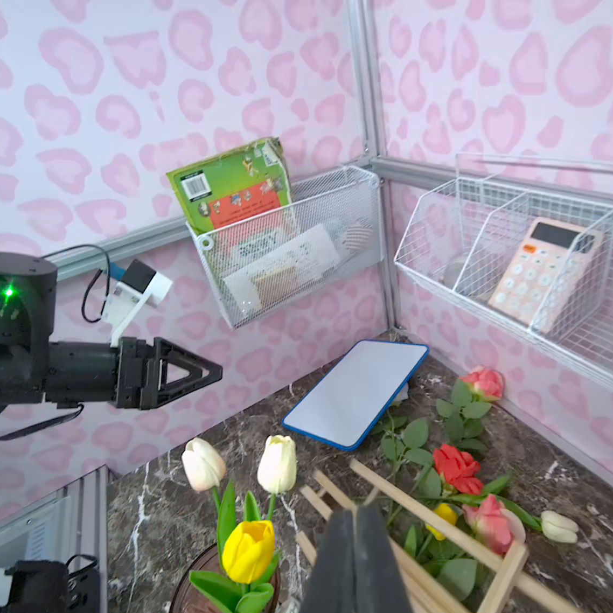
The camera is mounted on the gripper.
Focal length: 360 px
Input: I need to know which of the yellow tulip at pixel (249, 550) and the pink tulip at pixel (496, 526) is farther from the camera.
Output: pink tulip
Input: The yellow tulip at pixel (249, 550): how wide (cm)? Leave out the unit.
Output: 3.4
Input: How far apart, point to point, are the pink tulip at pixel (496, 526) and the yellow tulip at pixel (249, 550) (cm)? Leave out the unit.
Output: 38.0
